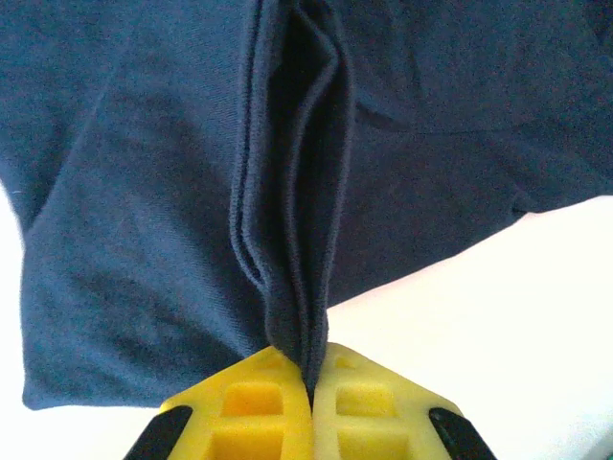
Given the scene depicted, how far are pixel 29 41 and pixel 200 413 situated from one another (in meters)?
0.210

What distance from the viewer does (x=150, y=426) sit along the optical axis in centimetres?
5.7

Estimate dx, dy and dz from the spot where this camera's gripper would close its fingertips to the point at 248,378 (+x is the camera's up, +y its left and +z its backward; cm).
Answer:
(0.5, 1.2, 2.0)

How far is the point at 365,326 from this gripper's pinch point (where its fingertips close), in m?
0.155

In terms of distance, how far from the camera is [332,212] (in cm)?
8.7

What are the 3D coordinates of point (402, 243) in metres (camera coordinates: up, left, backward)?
(-0.009, -0.063, -0.242)

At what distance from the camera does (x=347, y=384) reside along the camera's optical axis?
7.2cm

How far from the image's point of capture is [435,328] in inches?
10.07

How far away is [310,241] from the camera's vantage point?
90mm

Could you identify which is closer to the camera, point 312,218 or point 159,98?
point 312,218

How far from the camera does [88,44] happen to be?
0.191 metres

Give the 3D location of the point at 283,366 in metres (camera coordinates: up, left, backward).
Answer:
(-0.029, 0.005, -0.080)

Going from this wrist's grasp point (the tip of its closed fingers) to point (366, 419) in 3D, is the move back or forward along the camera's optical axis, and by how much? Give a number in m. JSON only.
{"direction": "back", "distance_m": 0.032}

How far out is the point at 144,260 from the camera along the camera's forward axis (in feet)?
0.636

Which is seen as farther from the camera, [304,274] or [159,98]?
[159,98]

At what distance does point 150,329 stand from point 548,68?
0.313 meters

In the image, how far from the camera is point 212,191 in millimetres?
198

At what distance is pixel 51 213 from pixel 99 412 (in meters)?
0.109

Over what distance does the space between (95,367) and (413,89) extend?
0.788 ft

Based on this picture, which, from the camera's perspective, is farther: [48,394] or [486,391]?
[486,391]

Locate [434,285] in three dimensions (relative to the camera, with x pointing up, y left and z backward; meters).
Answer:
(-0.037, -0.088, -0.255)

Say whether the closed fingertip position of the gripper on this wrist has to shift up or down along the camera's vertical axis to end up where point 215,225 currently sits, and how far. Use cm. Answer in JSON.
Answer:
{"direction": "up", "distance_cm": 3.6}

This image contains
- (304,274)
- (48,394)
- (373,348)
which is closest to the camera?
(304,274)

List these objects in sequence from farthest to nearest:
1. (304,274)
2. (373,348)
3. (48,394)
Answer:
(373,348) → (48,394) → (304,274)

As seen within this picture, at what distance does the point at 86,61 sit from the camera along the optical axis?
7.53 inches

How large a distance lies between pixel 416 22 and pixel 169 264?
20.7 cm

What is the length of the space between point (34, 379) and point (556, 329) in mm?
341
